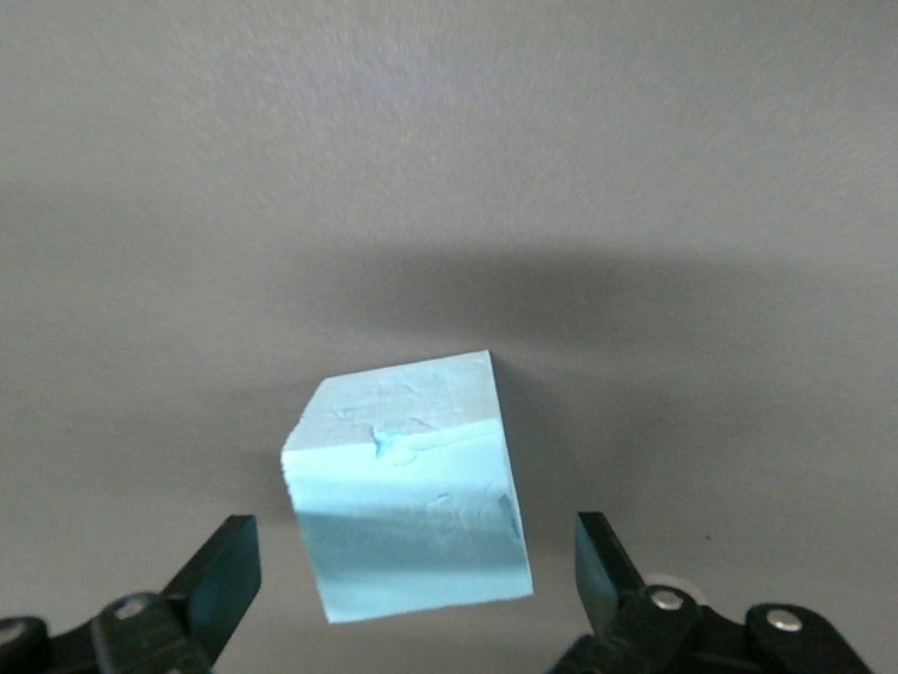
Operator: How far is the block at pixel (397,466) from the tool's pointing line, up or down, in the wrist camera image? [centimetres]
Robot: 3.3 centimetres up
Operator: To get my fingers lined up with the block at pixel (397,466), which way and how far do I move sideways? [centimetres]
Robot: 0.4 centimetres left
